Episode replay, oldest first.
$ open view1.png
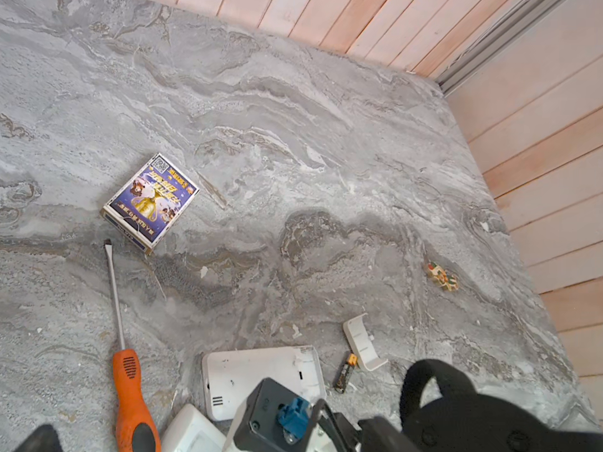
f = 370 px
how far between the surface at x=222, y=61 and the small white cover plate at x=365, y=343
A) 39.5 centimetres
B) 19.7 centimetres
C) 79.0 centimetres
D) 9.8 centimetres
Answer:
A
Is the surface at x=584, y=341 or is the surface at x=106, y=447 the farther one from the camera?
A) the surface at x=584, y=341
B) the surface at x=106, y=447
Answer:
A
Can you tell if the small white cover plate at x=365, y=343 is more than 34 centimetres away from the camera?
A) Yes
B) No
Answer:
A
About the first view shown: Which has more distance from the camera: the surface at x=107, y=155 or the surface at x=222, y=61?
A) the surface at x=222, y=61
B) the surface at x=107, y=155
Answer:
A
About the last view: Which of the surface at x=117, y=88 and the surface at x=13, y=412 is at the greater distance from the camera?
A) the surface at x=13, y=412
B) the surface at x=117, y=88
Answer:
B
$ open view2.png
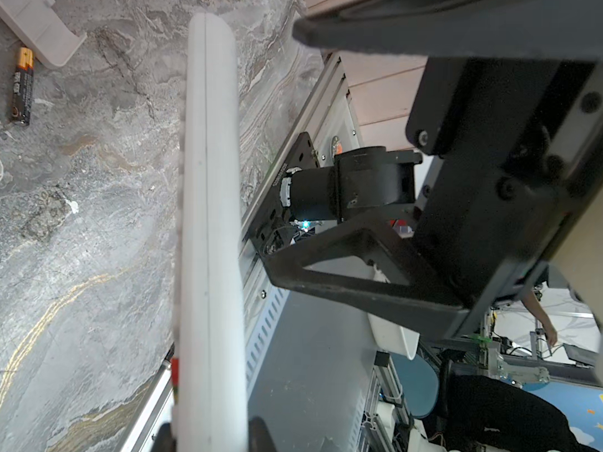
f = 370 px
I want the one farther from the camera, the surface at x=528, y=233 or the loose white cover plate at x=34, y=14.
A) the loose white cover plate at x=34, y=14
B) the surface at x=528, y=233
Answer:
A
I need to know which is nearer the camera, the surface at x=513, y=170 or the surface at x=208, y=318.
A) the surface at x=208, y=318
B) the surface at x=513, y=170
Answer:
A
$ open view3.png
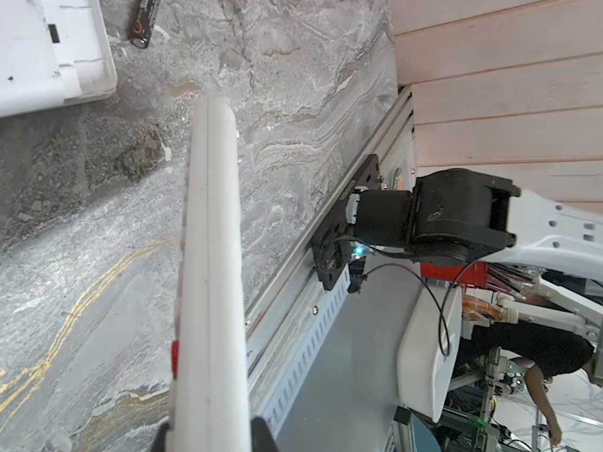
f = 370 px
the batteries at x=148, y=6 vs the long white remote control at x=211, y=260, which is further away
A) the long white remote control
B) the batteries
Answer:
B
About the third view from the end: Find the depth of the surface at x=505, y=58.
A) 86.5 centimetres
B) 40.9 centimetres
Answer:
A
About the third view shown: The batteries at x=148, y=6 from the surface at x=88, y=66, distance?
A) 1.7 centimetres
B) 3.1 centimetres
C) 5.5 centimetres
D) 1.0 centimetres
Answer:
C
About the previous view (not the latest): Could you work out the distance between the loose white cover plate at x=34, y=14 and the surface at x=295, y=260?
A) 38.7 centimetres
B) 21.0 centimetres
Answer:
B
